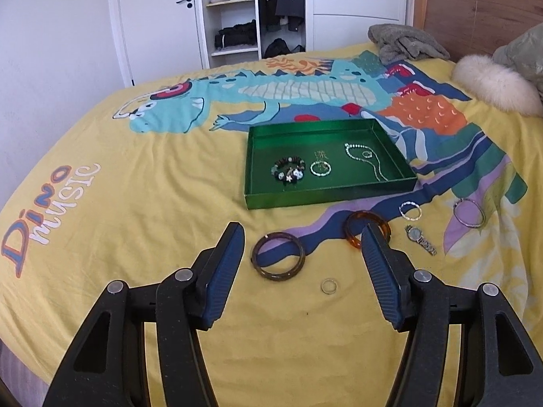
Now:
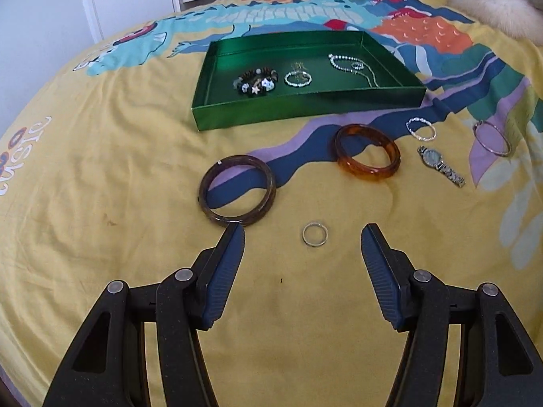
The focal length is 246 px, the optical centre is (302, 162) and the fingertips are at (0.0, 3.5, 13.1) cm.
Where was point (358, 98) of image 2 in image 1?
[365, 187]
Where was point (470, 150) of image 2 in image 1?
[446, 226]
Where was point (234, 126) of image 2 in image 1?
[273, 208]
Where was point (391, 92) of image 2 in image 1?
[389, 183]
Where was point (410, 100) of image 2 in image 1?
[405, 187]
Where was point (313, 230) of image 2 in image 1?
[328, 284]
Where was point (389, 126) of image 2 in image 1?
[385, 211]
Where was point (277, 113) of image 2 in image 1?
[305, 200]
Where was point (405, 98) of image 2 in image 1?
[401, 186]
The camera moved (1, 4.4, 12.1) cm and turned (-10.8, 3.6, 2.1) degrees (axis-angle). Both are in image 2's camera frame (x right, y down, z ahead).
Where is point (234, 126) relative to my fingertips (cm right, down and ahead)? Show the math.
Match in image 1: (273, 208)
Lens distortion: small
With the camera's turn undone = (273, 208) rotated by (10.8, -3.6, -2.1) degrees = (259, 163)
Disparity in y = 163 - 126 = 37 px
Pixels from centre = 163 - 162 = 1 px
Depth = (focal length * move down - pixels from centre * move ahead) / disparity = (246 * 4.4 - 1 * 12.1) / 37 = (1082.4 - 12.1) / 37 = 1070.3 / 37 = 28.9 cm
Right of the camera ~ -8.4 cm
Down from the camera ~ -4.4 cm
From the fingertips = (right, down, depth) - fingertips = (-8.4, -4.4, 28.9) - (0.0, 3.5, 13.1) = (-8.4, -7.9, 15.8) cm
Between the fingers? no
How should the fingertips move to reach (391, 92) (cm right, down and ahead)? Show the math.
Match in image 1: (389, 183)
Lens distortion: too large to triangulate
Depth by eye ~ 28.9 cm
Right of the camera ~ 11.3 cm
Down from the camera ~ -9.0 cm
From the fingertips = (right, down, depth) - fingertips = (11.3, -9.0, 28.9) - (0.0, 3.5, 13.1) = (11.3, -12.5, 15.8) cm
Between the fingers? no
